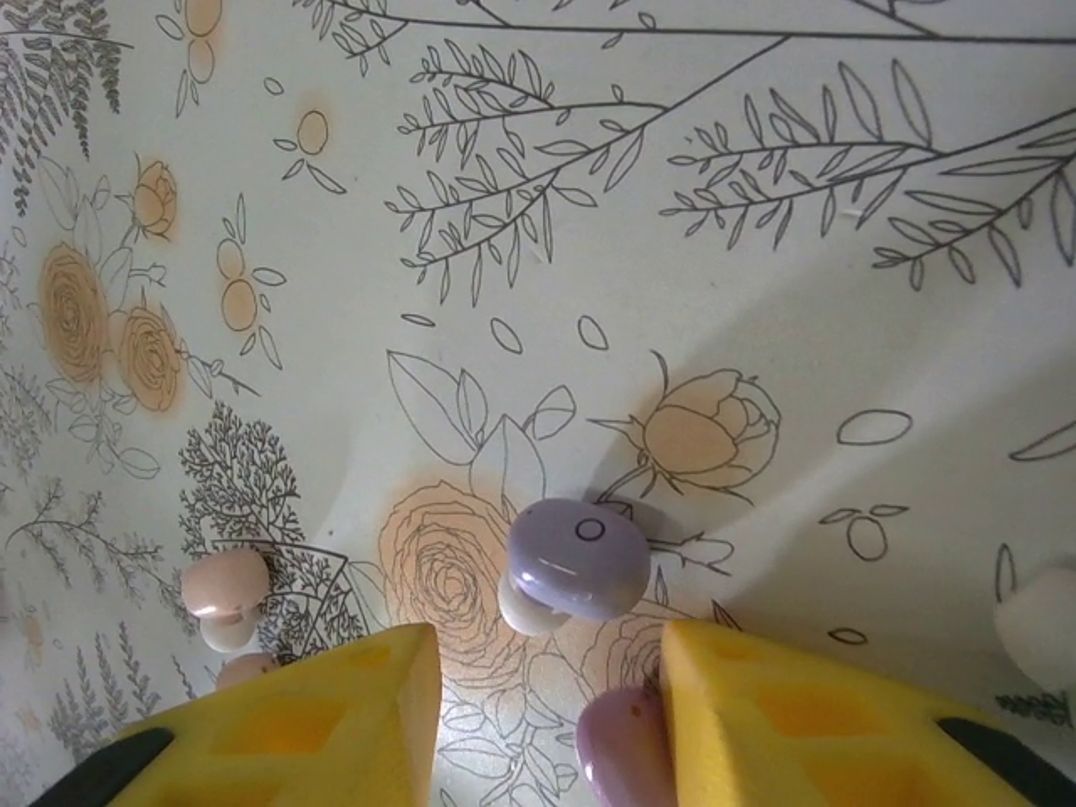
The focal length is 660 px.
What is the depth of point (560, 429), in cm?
10.3
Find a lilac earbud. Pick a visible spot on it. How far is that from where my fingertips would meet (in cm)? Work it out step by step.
Where the fingertips would meet: pixel (551, 653), depth ≈ 9.3 cm
Lilac earbud: pixel (577, 559), depth ≈ 9.0 cm
Ahead = object depth − fingertip depth = 9.0 − 9.3 = -0.3 cm
Right of the fingertips ≈ 0.4 cm
Down from the fingertips ≈ -1.4 cm
Total distance = √(ahead² + right² + down²) = √((-0.3)² + 0.4² + (-1.4)²) = 1.5 cm
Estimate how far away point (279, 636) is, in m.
0.153
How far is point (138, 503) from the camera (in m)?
0.180
